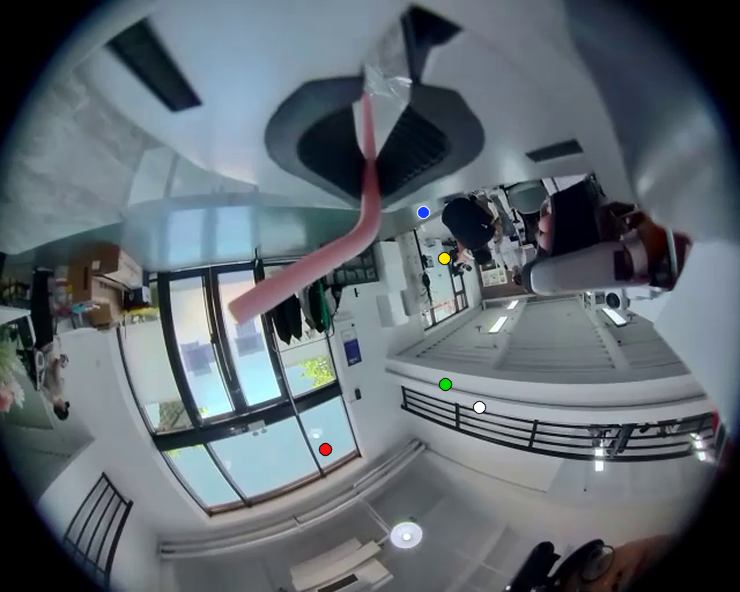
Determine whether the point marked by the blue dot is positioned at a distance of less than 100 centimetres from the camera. No.
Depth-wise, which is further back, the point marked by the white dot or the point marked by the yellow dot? The point marked by the yellow dot.
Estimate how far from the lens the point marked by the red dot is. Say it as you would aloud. Two hundred seventy centimetres.
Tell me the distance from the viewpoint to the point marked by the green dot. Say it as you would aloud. Two hundred forty-six centimetres.
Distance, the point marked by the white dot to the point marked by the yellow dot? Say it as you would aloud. Four hundred three centimetres.
